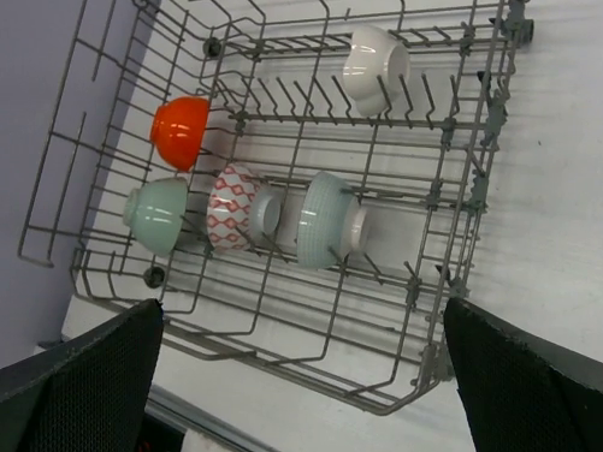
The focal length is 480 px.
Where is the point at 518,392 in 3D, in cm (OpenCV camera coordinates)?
(4.5, 3.5, 9.7)

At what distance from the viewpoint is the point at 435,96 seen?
577 millimetres

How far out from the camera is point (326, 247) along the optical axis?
49.3 centimetres

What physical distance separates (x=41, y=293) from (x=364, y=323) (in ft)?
2.046

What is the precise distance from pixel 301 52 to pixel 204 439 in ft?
1.857

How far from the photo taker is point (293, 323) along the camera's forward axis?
611 millimetres

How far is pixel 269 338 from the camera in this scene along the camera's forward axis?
629 millimetres

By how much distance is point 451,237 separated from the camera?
419mm

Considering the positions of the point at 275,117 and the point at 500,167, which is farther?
the point at 275,117

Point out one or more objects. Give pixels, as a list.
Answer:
- rack [395, 398]

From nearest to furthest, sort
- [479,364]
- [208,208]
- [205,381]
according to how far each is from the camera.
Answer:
[479,364], [208,208], [205,381]

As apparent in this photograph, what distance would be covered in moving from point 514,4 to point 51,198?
2.536 feet

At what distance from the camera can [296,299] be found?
2.032 ft

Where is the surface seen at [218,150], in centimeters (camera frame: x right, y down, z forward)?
(-13.0, -11.7, 74.6)

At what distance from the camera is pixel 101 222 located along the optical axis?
2.834 ft

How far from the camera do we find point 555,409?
3.23 inches

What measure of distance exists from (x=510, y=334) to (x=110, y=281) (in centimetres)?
78.8

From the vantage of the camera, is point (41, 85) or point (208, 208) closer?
point (208, 208)
